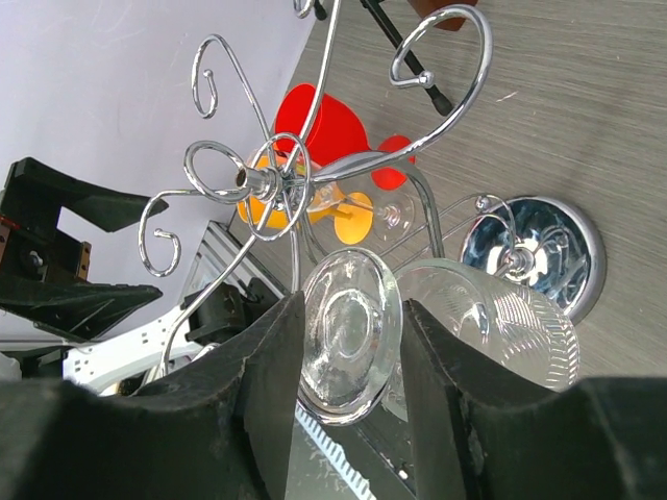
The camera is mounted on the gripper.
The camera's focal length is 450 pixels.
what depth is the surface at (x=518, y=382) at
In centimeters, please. 7.5 cm
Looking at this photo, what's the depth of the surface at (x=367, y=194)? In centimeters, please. 63.1 cm
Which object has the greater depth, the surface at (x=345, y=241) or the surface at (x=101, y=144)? the surface at (x=101, y=144)
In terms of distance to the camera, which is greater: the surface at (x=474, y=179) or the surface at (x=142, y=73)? the surface at (x=142, y=73)
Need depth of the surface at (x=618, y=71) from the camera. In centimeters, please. 41.7 cm
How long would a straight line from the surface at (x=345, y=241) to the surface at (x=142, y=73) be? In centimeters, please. 43.1 cm
